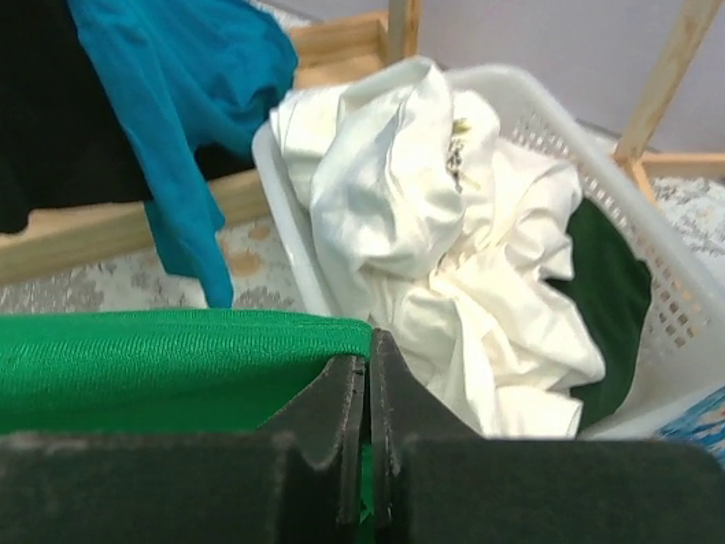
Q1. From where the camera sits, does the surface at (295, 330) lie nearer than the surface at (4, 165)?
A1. yes

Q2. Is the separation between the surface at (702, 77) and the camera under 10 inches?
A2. no

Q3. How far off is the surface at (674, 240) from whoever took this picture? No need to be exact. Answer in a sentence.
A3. Along the camera's viewing axis, the surface at (674, 240) is 15 inches out.

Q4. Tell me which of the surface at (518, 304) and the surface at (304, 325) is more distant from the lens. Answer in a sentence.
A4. From the camera's viewpoint, the farther of the surface at (518, 304) and the surface at (304, 325) is the surface at (518, 304).

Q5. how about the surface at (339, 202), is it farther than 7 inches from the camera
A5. yes

